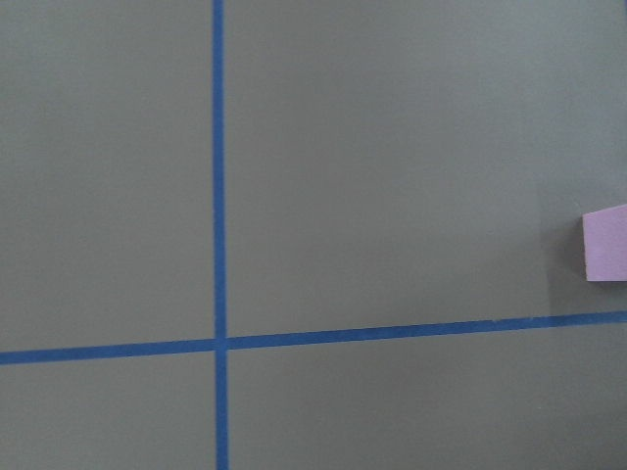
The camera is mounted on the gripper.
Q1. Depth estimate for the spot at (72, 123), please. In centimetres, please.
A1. About 39.1 cm.

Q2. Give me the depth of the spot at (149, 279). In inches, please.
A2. About 14.9 in.

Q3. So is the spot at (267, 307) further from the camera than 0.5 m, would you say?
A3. No.

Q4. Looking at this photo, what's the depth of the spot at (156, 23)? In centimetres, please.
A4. About 40.7 cm.

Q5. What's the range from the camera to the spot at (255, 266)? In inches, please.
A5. About 15.2 in.

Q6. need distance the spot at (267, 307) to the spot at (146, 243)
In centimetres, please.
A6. About 11.6 cm.

